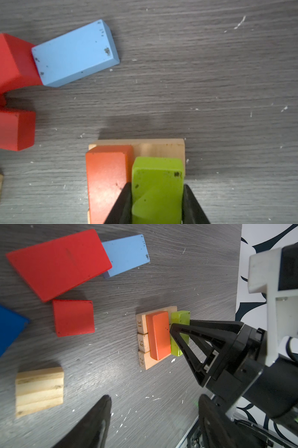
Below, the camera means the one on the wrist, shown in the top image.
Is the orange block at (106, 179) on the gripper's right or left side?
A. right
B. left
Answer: B
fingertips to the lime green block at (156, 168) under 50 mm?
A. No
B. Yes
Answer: B
